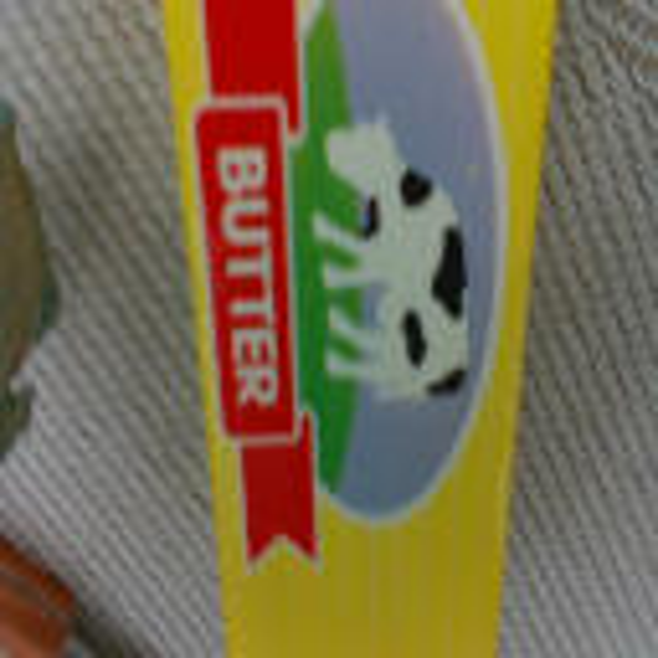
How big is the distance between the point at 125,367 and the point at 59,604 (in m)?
0.03

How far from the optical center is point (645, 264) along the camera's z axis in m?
0.08

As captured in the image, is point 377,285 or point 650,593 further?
point 650,593

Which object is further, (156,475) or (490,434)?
(156,475)

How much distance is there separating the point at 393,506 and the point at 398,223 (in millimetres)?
24

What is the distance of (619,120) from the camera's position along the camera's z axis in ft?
0.24

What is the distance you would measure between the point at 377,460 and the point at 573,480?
39mm

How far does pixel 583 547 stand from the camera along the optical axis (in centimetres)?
9.5

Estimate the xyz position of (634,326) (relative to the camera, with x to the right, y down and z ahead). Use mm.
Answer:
(40, -1, 82)

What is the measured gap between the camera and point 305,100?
5.4 cm

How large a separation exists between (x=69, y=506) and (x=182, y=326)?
0.096ft

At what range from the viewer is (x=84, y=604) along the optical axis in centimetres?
9.9

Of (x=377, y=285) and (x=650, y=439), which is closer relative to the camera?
(x=377, y=285)

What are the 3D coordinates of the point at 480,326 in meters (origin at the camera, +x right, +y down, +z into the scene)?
(0.015, -0.001, 0.062)

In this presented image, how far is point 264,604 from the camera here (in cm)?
7.3

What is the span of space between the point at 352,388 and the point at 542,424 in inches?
1.44

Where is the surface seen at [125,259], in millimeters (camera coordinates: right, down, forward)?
(-26, -7, 80)

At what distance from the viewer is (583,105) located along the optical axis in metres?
0.07

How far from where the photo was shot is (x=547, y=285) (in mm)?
81

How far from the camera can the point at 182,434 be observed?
0.291ft

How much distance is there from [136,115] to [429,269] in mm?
38
